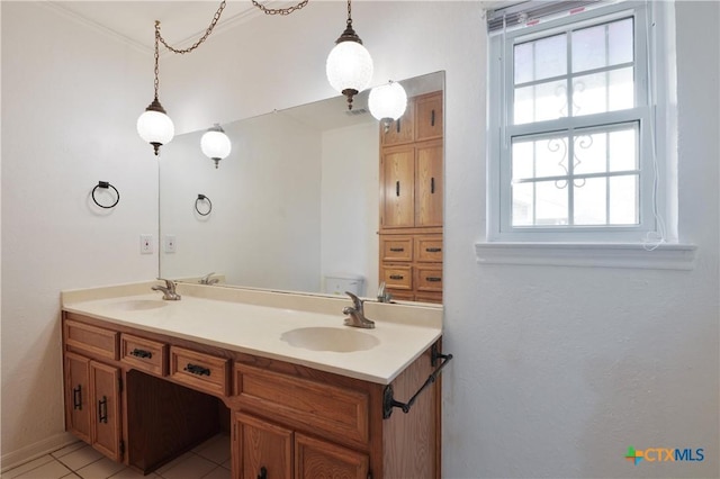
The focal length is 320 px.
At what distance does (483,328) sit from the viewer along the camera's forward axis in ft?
4.07

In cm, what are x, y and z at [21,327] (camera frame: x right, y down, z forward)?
(-177, 46, 169)

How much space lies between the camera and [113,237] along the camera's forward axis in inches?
80.6

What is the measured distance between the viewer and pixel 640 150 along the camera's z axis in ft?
3.52

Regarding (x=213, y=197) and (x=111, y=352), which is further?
(x=213, y=197)

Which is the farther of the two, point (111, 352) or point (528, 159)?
point (111, 352)

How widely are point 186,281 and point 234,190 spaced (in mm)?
712

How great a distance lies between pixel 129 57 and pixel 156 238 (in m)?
1.20

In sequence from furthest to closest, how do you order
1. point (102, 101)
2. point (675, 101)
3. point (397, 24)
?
1. point (102, 101)
2. point (397, 24)
3. point (675, 101)

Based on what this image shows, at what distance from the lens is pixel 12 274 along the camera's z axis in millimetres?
1653

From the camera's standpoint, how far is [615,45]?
1121 mm

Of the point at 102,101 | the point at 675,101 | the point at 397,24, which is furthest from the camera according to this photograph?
the point at 102,101

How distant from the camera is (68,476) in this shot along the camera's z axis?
1.59 meters

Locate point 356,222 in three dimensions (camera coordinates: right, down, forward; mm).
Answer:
(-19, -83, 1545)

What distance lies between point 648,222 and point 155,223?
2.68m

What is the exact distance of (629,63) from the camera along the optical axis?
1.10m

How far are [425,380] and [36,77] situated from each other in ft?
8.11

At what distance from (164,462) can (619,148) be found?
249 cm

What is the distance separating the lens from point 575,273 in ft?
3.60

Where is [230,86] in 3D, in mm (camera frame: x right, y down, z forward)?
(-771, -911, 1920)

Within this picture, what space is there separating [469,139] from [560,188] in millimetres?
377

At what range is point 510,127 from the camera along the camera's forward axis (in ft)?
4.12

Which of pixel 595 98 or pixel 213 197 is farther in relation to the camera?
pixel 213 197
